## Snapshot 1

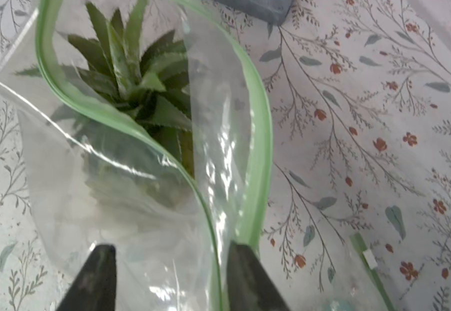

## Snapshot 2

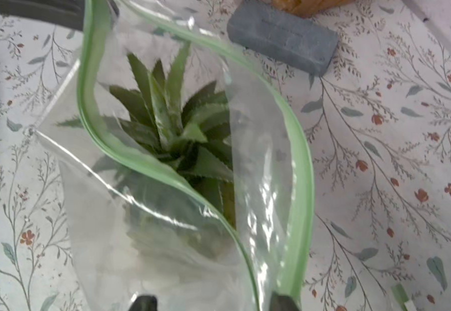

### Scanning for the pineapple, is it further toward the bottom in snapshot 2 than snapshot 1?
Yes

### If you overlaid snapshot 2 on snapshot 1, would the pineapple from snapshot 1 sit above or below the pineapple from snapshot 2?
Above

